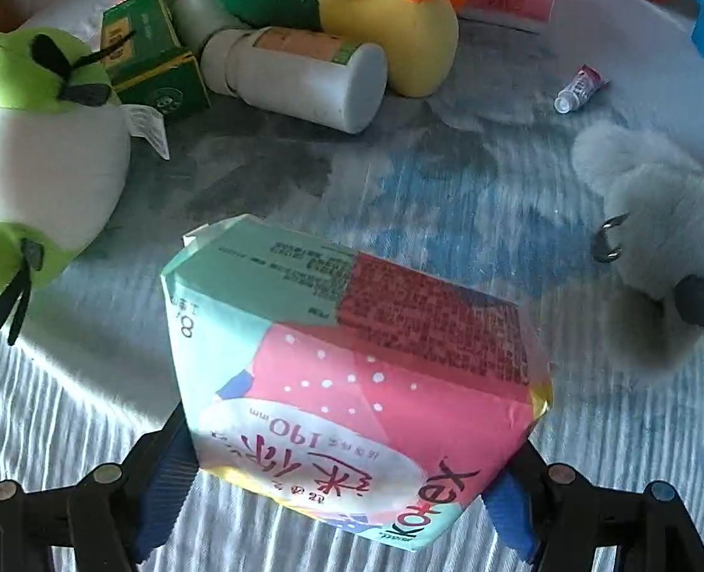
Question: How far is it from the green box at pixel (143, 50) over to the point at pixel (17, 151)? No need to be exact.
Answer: The direct distance between the green box at pixel (143, 50) and the point at pixel (17, 151) works out to 4 inches.

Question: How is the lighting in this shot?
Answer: Rather dim, with cool, uneven light

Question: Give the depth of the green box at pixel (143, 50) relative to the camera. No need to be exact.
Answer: The depth of the green box at pixel (143, 50) is 7 inches.

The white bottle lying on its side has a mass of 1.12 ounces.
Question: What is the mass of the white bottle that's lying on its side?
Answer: 1.12 ounces

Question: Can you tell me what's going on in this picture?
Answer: A black and blue gripper is holding a pink and mint-green Kotex package above a striped grey and blue cloth, with plush toys, a white bottle and other small items around it.

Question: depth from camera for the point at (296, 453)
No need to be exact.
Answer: The point at (296, 453) appears at a camera distance of 3 inches.

